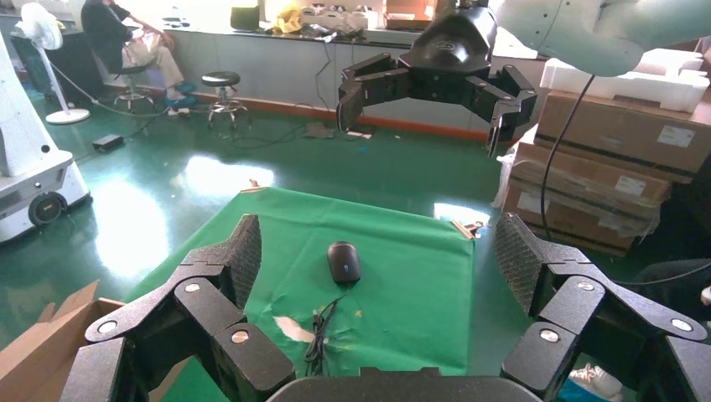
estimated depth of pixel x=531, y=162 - 1.75 m
